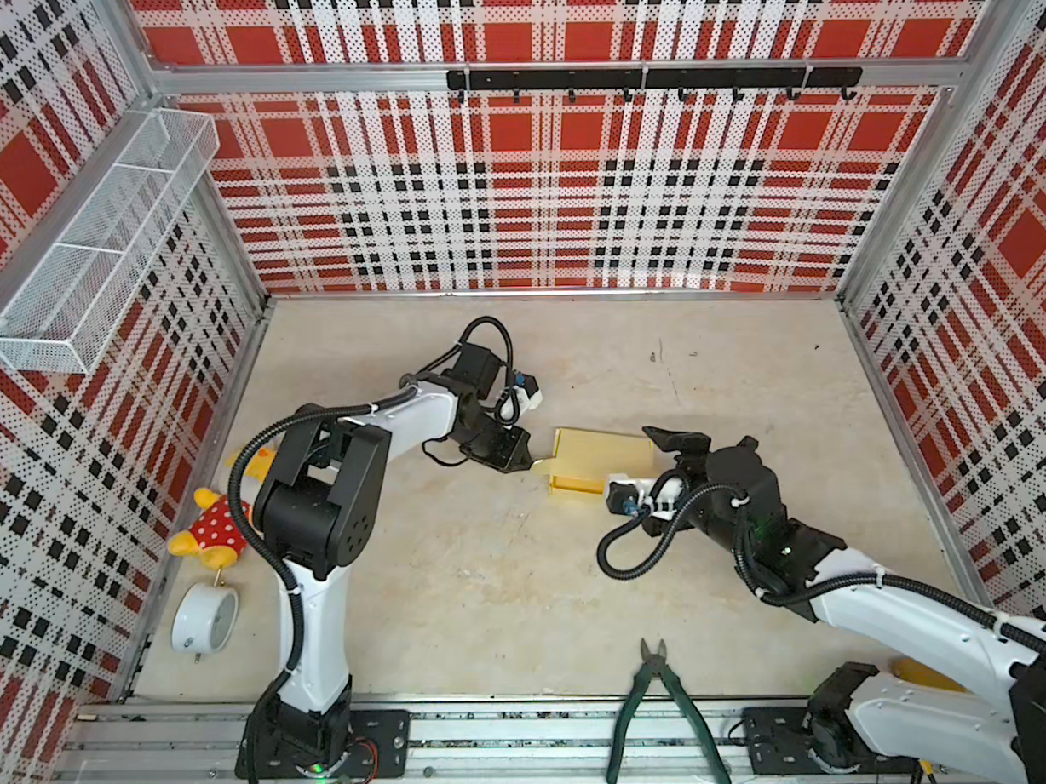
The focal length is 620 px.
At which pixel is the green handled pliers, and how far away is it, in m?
(653, 664), 0.803 m
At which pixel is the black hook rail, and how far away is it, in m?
(461, 83), 0.898 m
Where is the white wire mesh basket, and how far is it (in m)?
(112, 238), 0.781 m
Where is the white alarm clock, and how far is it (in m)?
(205, 618), 0.778 m
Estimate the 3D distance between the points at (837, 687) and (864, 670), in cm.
3.4
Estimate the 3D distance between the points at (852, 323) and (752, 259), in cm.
23.9
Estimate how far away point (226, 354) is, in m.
1.17
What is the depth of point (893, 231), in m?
1.11
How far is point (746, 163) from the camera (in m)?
1.06
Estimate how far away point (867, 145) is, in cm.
102.6
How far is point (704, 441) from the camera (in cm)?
77.4
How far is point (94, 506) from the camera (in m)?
0.81
